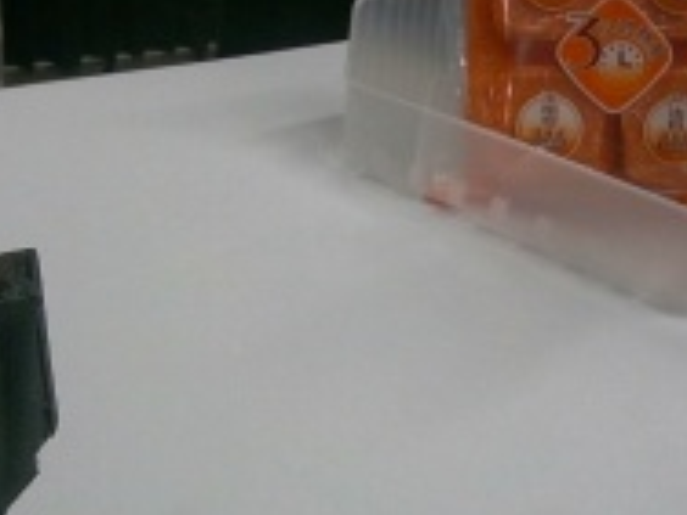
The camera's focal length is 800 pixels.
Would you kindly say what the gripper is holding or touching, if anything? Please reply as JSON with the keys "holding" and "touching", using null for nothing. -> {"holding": null, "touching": null}
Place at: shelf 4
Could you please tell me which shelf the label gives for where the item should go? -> The label says it should go on shelf 4.
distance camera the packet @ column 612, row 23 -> 0.391 m
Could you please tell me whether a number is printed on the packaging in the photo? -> Yes, there is.
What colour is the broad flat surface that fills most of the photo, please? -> The surface is white or very light grey.
